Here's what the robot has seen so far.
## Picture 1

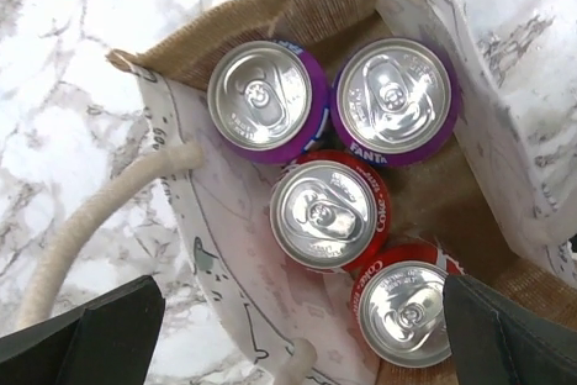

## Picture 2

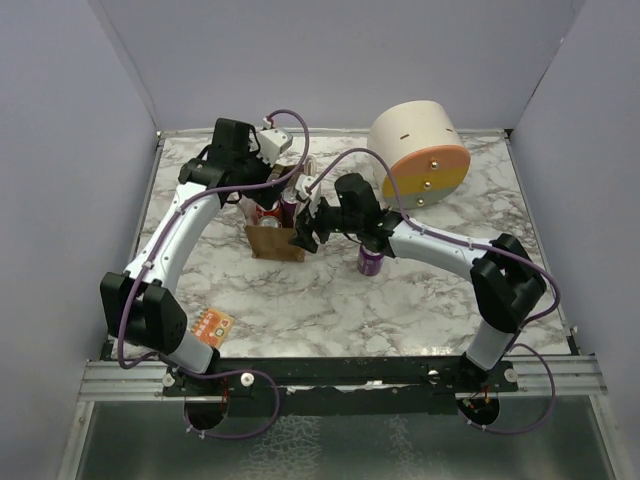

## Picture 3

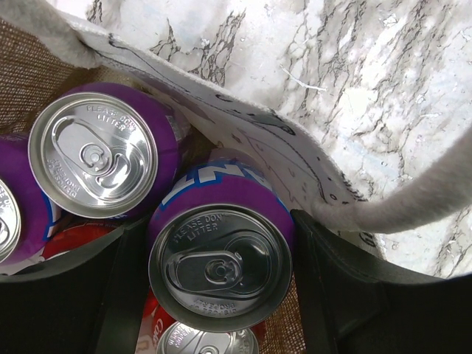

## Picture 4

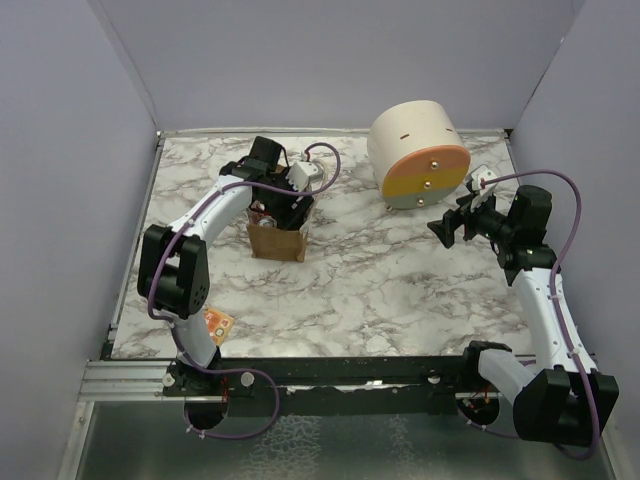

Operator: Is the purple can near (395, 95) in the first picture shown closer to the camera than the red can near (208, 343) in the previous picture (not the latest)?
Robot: No
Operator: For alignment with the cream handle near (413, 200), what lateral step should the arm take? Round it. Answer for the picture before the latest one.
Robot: Right by 5 cm
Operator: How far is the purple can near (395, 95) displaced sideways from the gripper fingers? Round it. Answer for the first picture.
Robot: Right by 4 cm
